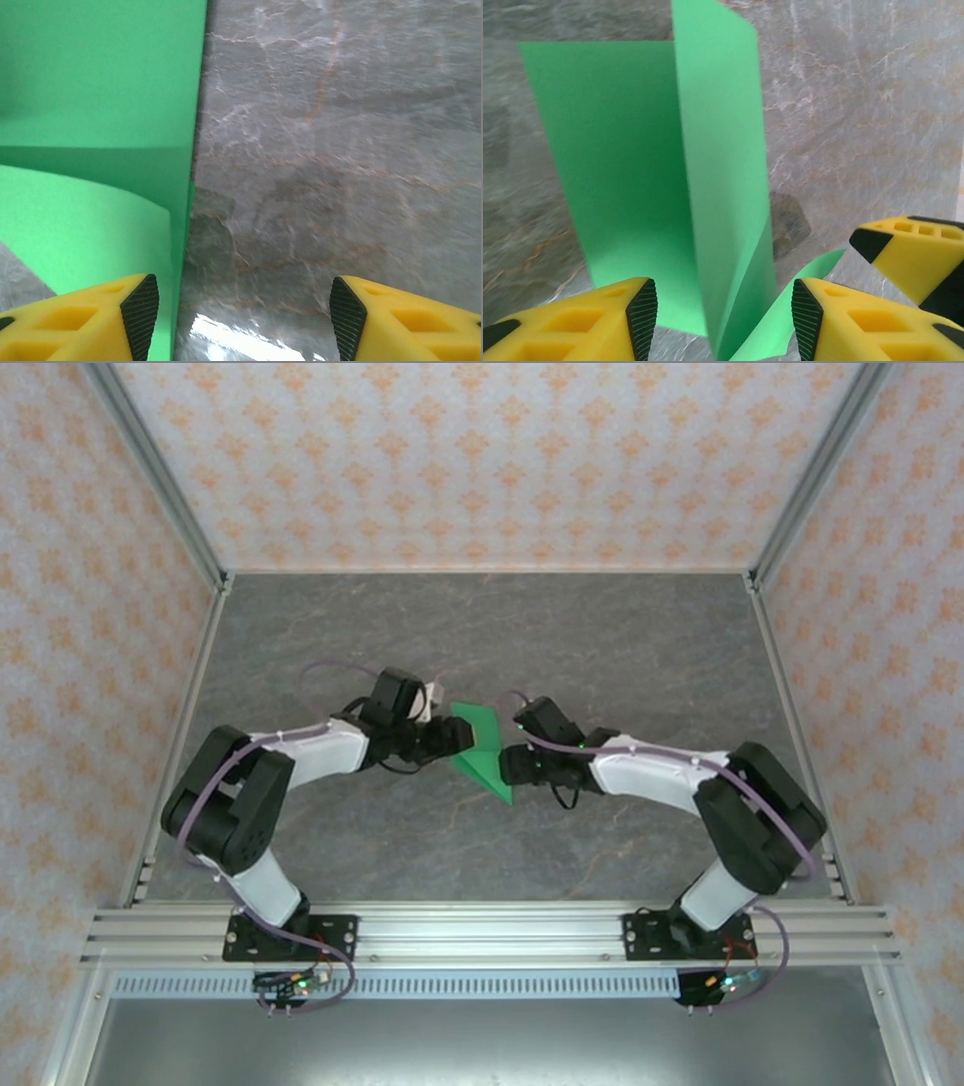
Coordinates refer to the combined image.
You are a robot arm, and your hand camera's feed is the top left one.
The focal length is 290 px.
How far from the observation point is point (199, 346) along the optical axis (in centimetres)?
12.4

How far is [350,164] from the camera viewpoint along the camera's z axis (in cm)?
11.4

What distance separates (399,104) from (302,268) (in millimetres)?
74

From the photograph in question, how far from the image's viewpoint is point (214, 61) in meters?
0.128

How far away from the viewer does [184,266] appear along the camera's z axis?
12.7 cm

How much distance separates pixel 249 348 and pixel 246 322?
0.010 m

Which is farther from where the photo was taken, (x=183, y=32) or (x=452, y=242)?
(x=183, y=32)

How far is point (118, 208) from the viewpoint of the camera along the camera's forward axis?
125 mm

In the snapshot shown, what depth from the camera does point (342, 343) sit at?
3.29 inches

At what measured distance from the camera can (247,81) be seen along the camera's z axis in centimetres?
12.4

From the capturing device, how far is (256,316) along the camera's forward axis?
0.391 feet

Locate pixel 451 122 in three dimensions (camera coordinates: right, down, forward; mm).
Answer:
(76, -21, 107)

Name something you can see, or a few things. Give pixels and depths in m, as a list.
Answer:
- paper (97, 112): 0.136 m

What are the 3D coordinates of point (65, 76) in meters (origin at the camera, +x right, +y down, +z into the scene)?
(-0.087, -0.049, 0.142)

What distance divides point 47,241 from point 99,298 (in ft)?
0.223

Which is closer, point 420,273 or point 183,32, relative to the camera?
point 420,273

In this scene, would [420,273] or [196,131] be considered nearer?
[420,273]

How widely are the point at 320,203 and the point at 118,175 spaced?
0.293 feet
